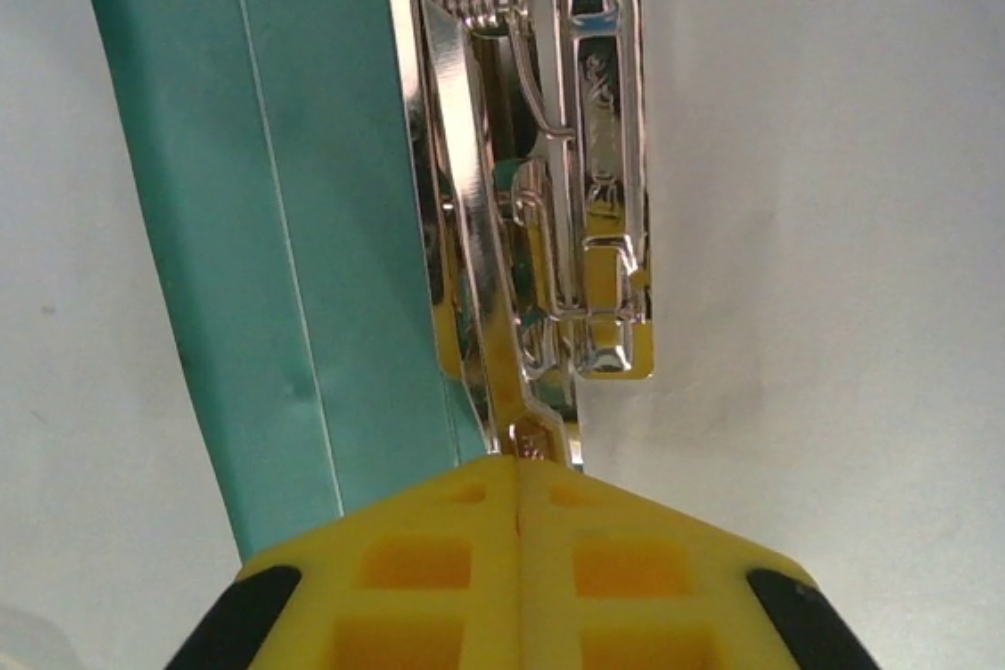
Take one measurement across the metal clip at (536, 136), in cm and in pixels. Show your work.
Physical span: about 2.7 cm
Endpoints: (412, 141), (641, 132)
Apparent span = sqrt((641 - 412)^2 + (141 - 132)^2) = 229 px
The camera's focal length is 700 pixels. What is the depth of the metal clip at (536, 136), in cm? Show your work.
Distance from the camera = focal length * physical span / apparent span = 700 * 2.7 / 229 = 8.3 cm
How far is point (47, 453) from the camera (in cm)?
11.4
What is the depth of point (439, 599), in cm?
5.9
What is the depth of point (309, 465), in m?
0.11
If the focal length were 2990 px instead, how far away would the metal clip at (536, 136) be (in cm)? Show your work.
Distance from the camera = focal length * physical span / apparent span = 2990 * 2.7 / 229 = 35.3 cm
